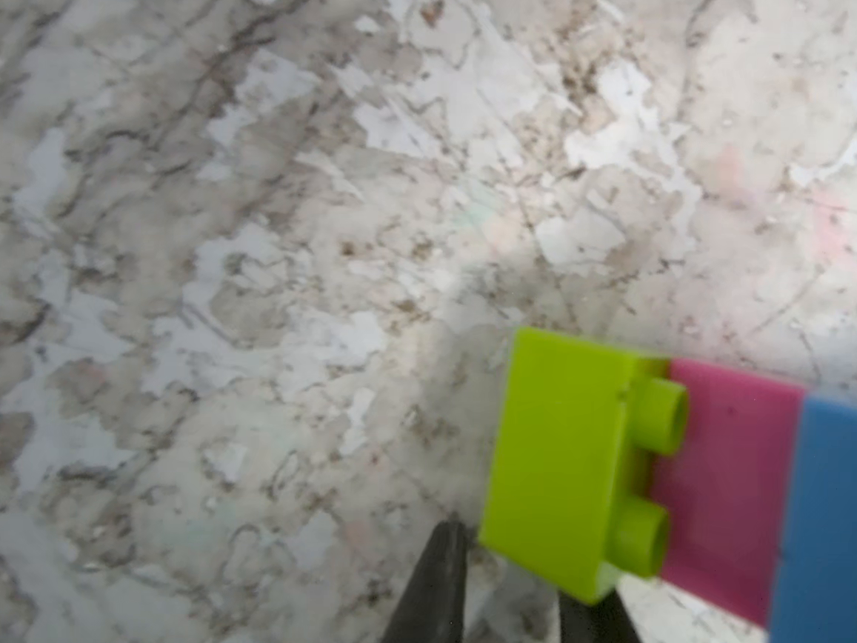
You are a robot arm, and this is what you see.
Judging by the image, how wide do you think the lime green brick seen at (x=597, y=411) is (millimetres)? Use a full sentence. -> To grasp the lime green brick seen at (x=597, y=411), the gripper must open about 22 mm.
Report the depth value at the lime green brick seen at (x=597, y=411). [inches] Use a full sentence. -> The lime green brick seen at (x=597, y=411) is at a depth of 3 in.
